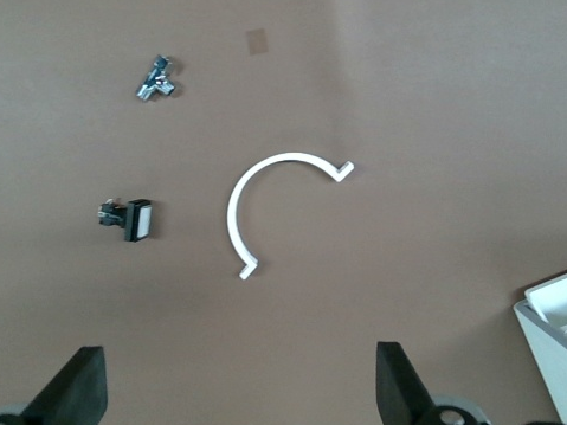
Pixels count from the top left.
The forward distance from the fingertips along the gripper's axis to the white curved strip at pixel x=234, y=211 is 41.5 centimetres.
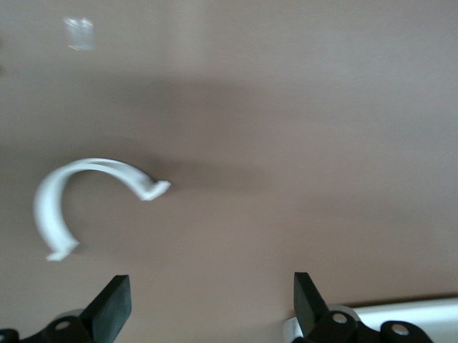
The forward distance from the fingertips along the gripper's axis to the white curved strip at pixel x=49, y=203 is 20.2 centimetres.
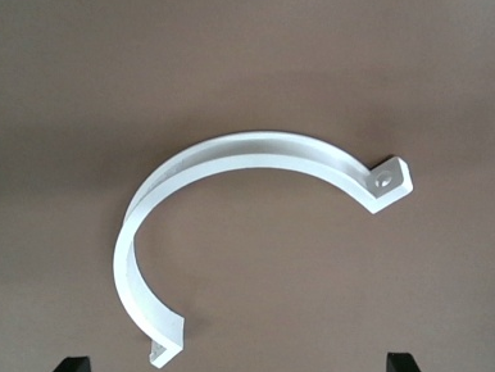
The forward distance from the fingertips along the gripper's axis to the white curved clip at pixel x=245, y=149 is 8.9 centimetres.
